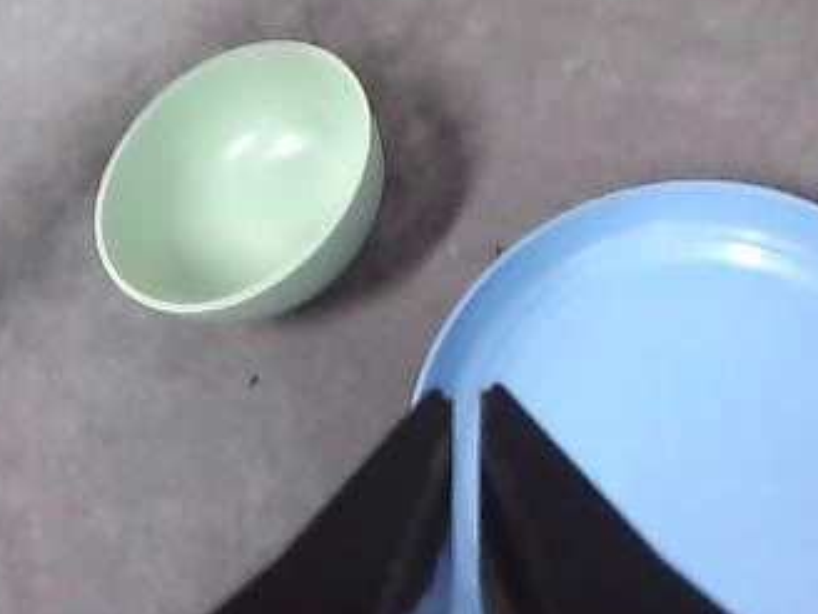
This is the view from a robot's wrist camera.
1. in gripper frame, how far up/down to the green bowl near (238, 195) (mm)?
The TCP, moving up or down in the end effector's frame to center on the green bowl near (238, 195), needs to go 143 millimeters down.
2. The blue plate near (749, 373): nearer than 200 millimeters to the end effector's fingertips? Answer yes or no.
no
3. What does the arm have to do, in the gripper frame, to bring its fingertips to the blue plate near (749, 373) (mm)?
The fingertips will meet the blue plate near (749, 373) after a gripper-frame move of 104 millimeters to the right, 150 millimeters down and 249 millimeters forward.
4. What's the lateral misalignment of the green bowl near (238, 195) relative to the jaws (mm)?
For the green bowl near (238, 195): 108 millimeters to the left.
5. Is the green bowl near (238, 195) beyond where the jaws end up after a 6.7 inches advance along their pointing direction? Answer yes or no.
yes
